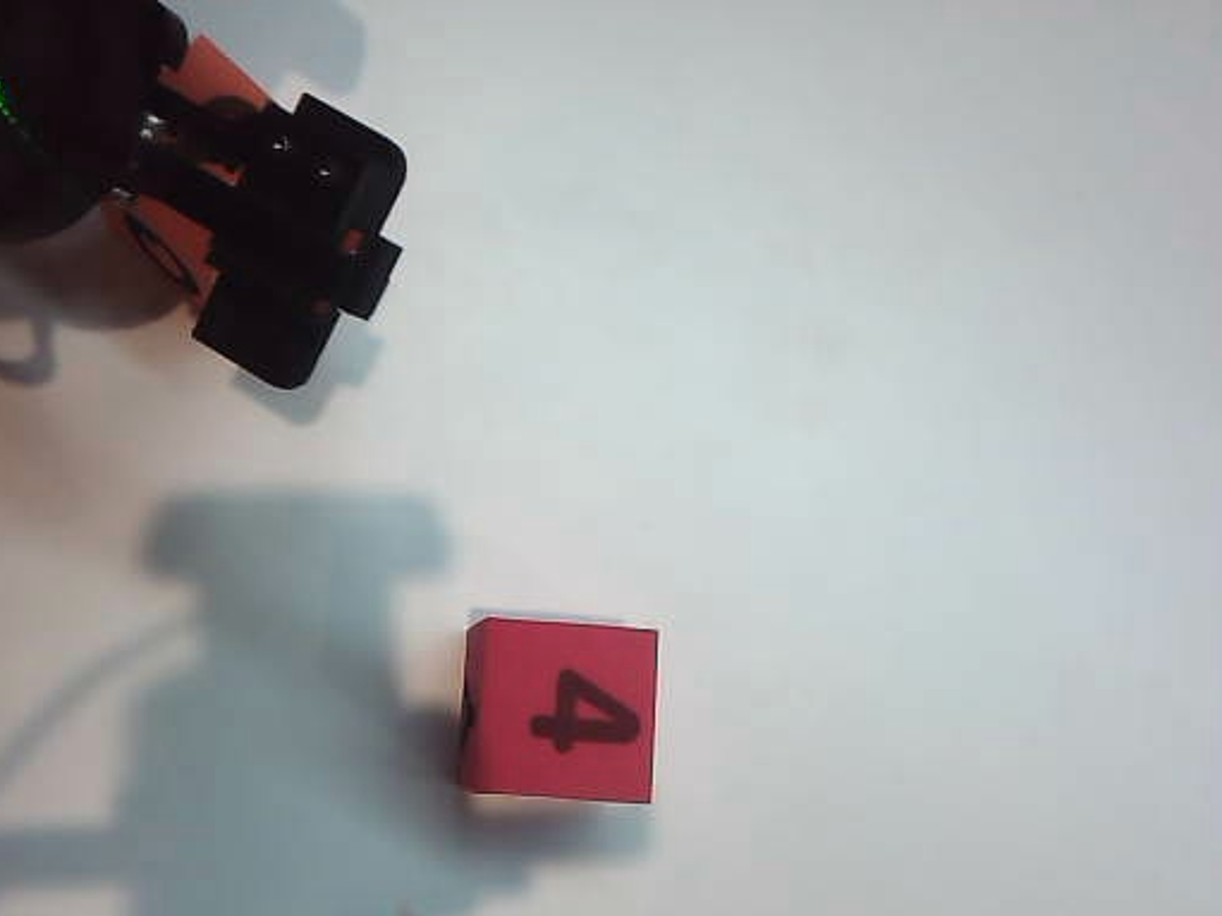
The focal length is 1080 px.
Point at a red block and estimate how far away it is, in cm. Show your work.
Location: (555, 692)
Opposite edges: (465, 703), (654, 716)
Size in pixels = sqrt((654 - 465)^2 + (716 - 703)^2) = 189 px
Real size ≈ 5.4 cm
Depth = focal length * real size / size in pixels = 1080 * 5.4 / 189 = 30.9 cm
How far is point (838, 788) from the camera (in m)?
0.37
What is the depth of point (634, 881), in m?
0.35
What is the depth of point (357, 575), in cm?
35.1
